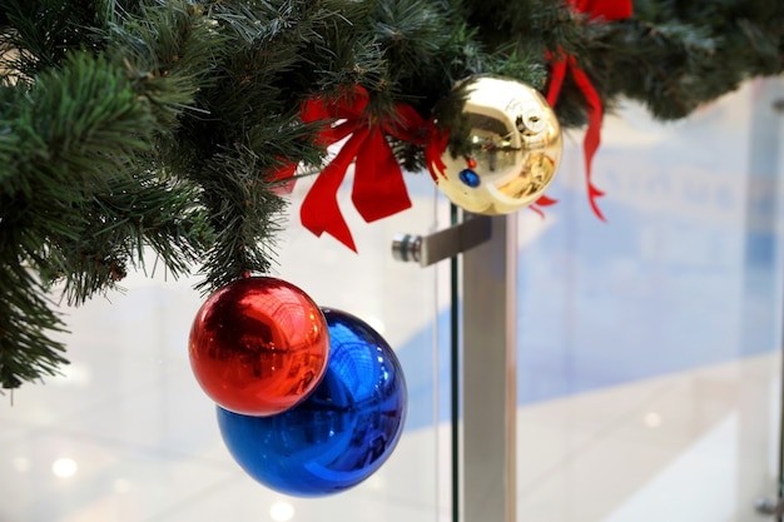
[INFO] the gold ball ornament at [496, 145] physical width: 10.2 cm.
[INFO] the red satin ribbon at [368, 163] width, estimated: 12.3 cm.
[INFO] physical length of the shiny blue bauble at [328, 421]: 13.6 cm.
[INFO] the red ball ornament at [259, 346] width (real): 9.3 cm.
